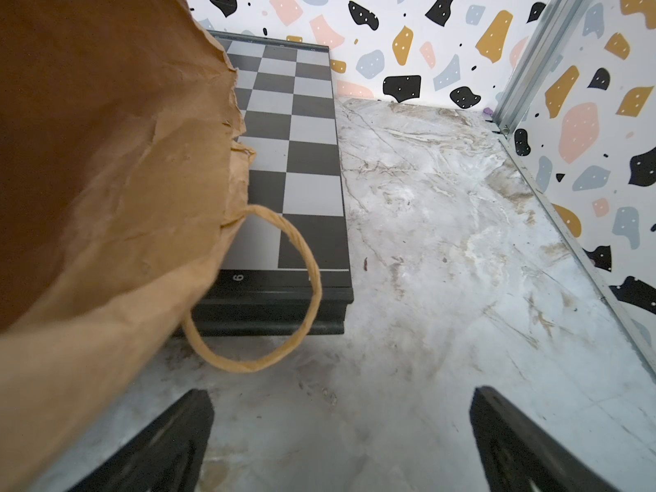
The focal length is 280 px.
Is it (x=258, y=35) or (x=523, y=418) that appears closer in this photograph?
(x=523, y=418)

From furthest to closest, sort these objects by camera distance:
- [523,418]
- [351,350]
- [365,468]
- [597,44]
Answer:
[597,44] > [351,350] > [365,468] > [523,418]

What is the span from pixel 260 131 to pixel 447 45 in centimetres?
29.9

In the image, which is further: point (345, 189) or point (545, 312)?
point (345, 189)

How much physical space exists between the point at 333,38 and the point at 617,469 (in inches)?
17.76

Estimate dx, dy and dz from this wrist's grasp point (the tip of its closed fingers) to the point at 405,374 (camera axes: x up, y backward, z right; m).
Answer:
(-0.022, -0.068, 0.041)

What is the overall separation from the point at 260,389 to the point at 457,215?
0.210m

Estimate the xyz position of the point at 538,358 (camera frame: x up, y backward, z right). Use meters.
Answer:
(-0.069, -0.174, 0.140)

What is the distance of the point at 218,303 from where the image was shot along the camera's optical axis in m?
0.141

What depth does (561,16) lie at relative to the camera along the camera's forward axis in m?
0.315

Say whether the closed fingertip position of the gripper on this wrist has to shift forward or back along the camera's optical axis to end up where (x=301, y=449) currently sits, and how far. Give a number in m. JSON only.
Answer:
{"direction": "forward", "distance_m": 0.043}

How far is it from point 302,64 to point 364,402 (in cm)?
32.8

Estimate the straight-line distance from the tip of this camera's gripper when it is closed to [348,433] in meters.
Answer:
0.064

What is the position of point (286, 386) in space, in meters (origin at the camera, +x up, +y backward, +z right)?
(-0.073, -0.155, -0.023)

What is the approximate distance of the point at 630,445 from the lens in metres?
0.148

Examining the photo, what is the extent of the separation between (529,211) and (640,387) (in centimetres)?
15.0

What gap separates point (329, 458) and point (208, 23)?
444 mm

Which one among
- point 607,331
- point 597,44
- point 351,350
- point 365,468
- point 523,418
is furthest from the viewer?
point 597,44

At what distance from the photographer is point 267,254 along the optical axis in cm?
15.7

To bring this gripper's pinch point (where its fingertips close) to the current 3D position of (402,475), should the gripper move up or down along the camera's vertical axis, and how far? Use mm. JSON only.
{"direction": "down", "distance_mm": 56}

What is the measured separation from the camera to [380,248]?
21.8 centimetres

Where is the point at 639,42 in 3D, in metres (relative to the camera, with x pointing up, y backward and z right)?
(0.186, -0.251, 0.305)

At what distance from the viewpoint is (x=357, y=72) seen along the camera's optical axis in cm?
38.7

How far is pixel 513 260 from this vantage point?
0.222 metres

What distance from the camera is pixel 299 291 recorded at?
146 mm

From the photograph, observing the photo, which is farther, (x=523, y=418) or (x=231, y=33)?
(x=231, y=33)

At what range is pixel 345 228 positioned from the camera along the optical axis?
174 mm
